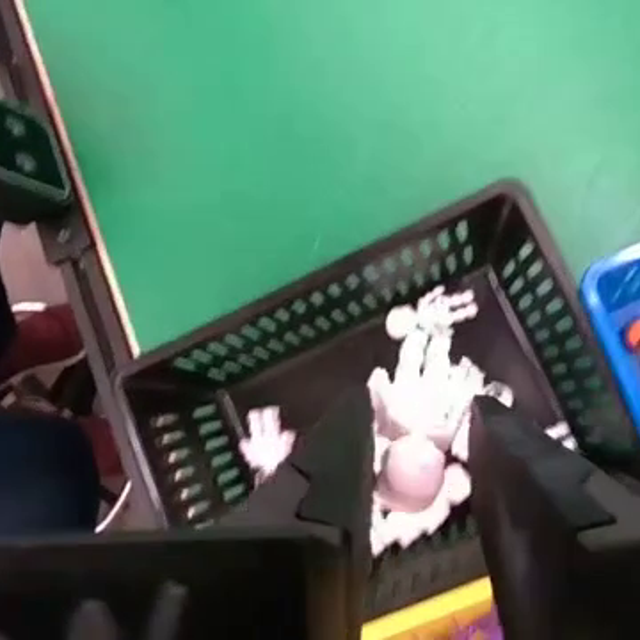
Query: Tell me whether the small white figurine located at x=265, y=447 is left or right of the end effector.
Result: Left
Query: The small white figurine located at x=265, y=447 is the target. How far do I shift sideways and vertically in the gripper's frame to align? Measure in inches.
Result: Left 2.0 inches and down 2.8 inches
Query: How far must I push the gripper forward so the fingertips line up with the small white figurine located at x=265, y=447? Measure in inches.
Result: Around 4.0 inches
